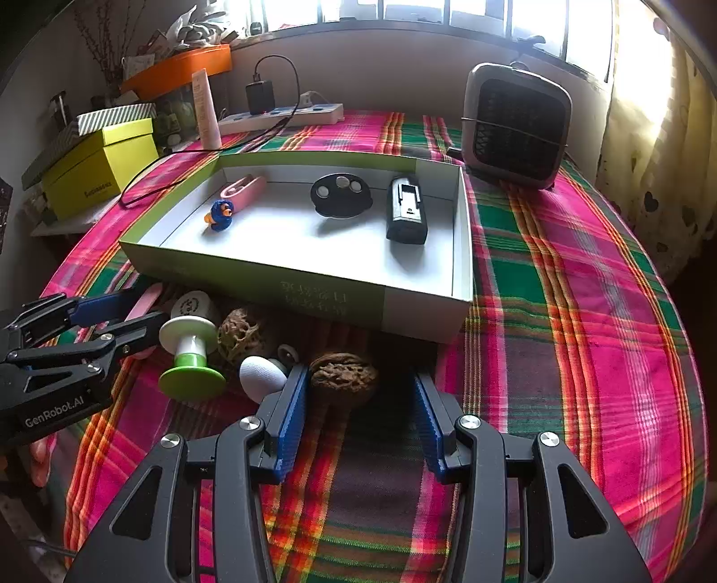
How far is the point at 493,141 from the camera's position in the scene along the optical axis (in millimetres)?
223

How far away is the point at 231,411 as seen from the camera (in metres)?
0.115

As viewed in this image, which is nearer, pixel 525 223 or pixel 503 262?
pixel 503 262

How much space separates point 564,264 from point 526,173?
0.400 ft

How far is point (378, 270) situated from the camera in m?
0.167

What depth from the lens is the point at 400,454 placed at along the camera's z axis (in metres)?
0.103

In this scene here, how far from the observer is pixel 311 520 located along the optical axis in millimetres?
85

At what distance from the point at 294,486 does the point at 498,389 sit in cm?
10.5

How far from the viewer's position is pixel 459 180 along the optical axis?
18.8 cm

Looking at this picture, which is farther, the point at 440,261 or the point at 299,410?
the point at 440,261

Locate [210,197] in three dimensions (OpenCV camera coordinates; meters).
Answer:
(-0.148, -0.105, 0.240)

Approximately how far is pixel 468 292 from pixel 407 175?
0.135 metres

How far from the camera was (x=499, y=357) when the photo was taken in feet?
0.424

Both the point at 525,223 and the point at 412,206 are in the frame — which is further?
the point at 525,223

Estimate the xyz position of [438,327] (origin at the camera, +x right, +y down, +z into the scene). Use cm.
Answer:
(3.8, 1.2, 12.3)

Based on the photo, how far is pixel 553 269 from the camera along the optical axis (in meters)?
0.169

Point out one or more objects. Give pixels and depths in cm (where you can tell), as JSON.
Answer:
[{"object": "yellow box", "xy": [101, 164]}, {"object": "white power strip", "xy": [280, 113], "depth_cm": 38.7}, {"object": "small grey heater", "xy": [516, 130], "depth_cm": 20.1}, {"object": "orange lid", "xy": [179, 67]}, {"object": "black charger", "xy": [260, 97], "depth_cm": 37.8}, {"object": "striped box", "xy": [117, 117]}]

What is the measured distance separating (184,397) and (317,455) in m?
0.068
